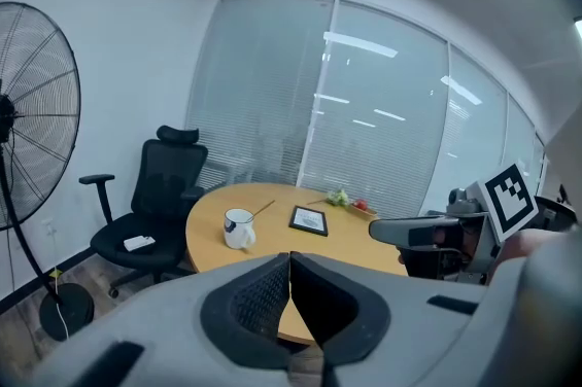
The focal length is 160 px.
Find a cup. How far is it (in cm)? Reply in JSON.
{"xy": [234, 237], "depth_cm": 37.4}
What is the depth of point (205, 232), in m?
0.424
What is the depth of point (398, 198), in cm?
104.8
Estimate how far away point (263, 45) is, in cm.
98.8
